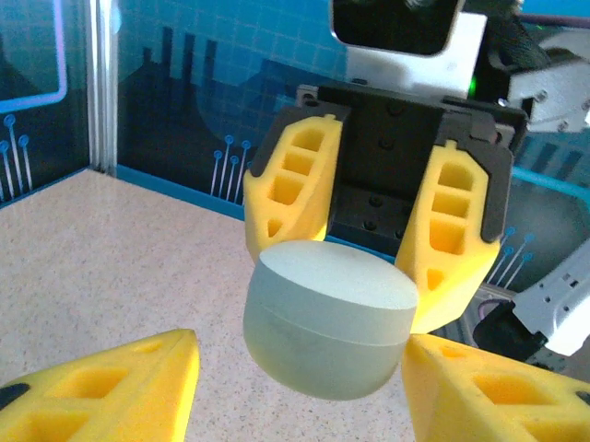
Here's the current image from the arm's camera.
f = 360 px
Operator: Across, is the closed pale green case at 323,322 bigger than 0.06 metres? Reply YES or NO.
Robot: NO
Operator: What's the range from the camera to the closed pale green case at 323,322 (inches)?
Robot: 2.7 inches.
